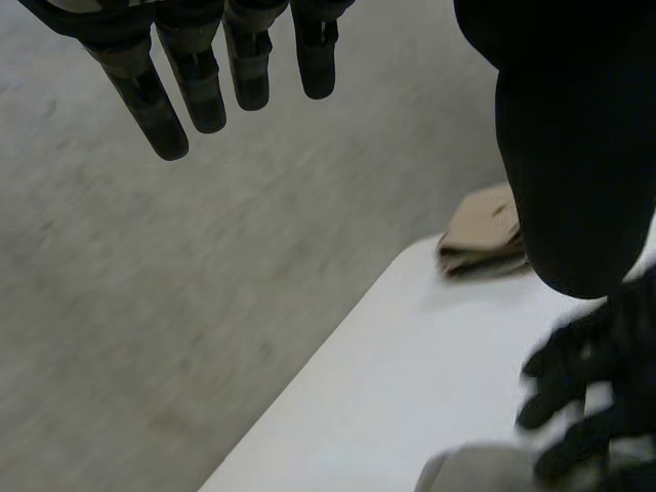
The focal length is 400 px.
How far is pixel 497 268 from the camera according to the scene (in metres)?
0.570

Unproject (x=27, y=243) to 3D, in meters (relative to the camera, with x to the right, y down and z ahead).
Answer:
(-0.401, -0.008, 0.530)

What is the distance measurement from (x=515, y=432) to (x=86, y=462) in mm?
517

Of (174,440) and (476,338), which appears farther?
(174,440)

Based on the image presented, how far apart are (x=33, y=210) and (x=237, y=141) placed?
35.2cm

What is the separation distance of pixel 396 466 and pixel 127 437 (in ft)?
1.251

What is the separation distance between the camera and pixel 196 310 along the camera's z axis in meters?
0.644

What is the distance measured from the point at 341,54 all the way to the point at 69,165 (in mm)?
693

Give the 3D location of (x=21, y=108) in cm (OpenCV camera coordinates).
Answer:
(-43.3, -19.9, 56.1)

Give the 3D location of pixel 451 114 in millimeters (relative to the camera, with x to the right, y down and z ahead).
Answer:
(382, -422, 1251)

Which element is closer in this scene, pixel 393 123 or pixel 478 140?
pixel 393 123

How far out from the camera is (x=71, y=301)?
0.545m

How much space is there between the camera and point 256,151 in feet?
2.573

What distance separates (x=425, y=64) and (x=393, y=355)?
0.999 metres

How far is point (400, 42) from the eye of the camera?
1171 millimetres

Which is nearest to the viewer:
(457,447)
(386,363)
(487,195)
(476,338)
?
(457,447)

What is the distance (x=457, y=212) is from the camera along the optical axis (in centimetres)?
72.0

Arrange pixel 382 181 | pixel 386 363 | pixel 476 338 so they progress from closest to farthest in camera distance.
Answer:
pixel 476 338 → pixel 386 363 → pixel 382 181

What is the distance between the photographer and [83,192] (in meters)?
0.585

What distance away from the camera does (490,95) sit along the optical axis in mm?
1444

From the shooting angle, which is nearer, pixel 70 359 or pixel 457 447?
pixel 457 447

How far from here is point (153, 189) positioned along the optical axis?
647 mm

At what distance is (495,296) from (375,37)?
0.869 metres
